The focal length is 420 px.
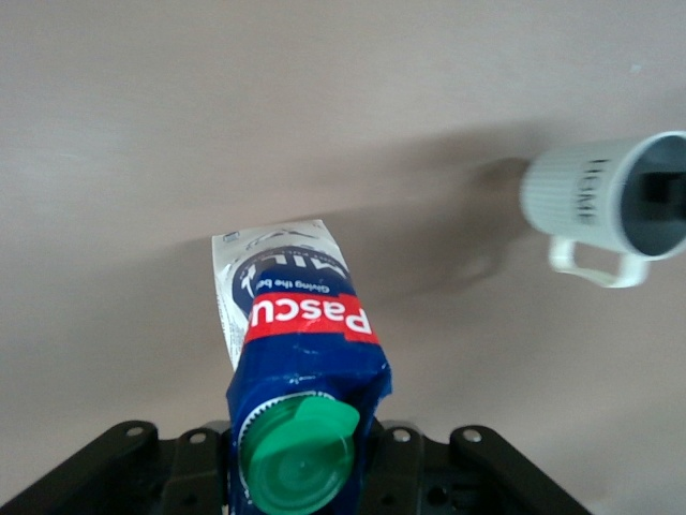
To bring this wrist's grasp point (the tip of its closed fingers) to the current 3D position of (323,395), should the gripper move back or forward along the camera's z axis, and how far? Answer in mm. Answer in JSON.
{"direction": "back", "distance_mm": 52}

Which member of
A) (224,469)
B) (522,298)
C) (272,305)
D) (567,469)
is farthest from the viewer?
(567,469)

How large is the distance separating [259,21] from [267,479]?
324 millimetres

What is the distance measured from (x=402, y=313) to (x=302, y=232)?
0.197m

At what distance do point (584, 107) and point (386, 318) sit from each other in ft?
0.879

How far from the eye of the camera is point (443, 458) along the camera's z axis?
4.19 inches

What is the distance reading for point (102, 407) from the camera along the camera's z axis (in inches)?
14.24

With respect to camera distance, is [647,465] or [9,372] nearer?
[9,372]

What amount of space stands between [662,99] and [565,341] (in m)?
0.255

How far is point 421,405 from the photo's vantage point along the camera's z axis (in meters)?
0.425

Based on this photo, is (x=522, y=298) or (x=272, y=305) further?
(x=522, y=298)

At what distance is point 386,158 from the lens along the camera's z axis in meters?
0.357

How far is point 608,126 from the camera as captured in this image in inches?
15.37

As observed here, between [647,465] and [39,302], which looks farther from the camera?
[647,465]

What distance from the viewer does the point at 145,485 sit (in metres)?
0.098

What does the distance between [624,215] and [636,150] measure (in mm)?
39

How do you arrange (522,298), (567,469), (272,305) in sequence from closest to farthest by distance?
1. (272,305)
2. (522,298)
3. (567,469)

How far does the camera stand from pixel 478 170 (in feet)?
1.232

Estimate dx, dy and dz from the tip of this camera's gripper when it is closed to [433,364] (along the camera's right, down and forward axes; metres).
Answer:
(0.098, 0.040, 0.252)

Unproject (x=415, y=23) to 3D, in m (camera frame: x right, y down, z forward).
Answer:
(0.056, -0.194, 0.336)

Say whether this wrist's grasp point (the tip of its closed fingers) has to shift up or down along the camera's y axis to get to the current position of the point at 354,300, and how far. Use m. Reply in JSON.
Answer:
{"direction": "up", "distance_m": 0.049}

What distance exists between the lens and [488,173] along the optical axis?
0.378 m

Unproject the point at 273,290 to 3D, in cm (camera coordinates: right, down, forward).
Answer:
(-2.6, 1.0, 14.6)

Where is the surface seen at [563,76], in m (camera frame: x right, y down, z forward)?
(0.195, -0.167, 0.370)

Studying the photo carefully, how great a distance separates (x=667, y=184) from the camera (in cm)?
24.6

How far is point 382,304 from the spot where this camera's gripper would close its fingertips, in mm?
230

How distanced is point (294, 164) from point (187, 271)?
12.7 centimetres
